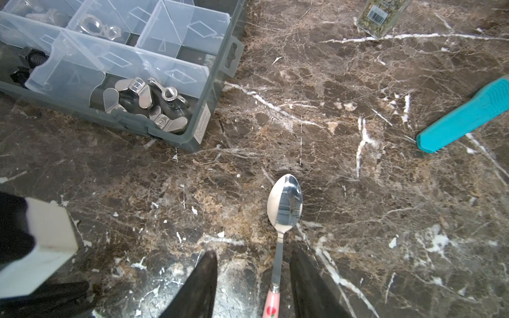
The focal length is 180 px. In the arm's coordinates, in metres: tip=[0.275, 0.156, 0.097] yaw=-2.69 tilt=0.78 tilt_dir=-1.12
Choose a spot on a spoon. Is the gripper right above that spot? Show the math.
Spoon: pixel (285, 204)
Going straight down, the gripper lands at: (253, 240)
Gap right in the image: about 0.030 m
Gap up in the image: about 0.031 m
Image right, in the arm's axes = (cos(yaw), sin(yaw)) = (cos(-2.69), sin(-2.69)) = (-0.900, -0.436)
Image up, in the arm's axes = (-sin(yaw), cos(yaw)) = (0.436, -0.900)
Move = gap right * image right + gap up * image up = 0.030 * (-0.900, -0.436) + 0.031 * (0.436, -0.900) = (-0.013, -0.041) m
Goal = tip + move = (0.275, 0.156) + (-0.013, -0.041) = (0.262, 0.115) m
Length of the move = sqrt((-0.013)^2 + (-0.041)^2) = 0.043 m
Lined up (within 0.02 m)? 0.043 >= 0.02, so no
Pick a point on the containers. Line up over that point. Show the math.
Containers: pixel (165, 36)
Going straight down, the gripper lands at: (253, 240)
Gap right in the image: about -0.098 m
Gap up in the image: about 0.205 m
Image right, in the arm's axes = (cos(yaw), sin(yaw)) = (cos(-2.69), sin(-2.69)) = (-0.900, -0.436)
Image up, in the arm's axes = (-sin(yaw), cos(yaw)) = (0.436, -0.900)
Move = gap right * image right + gap up * image up = -0.098 * (-0.900, -0.436) + 0.205 * (0.436, -0.900) = (0.178, -0.142) m
Goal = tip + move = (0.275, 0.156) + (0.178, -0.142) = (0.453, 0.014) m
Length of the move = sqrt(0.178^2 + (-0.142)^2) = 0.228 m
Already lined up (within 0.02 m)? 0.228 >= 0.02, so no
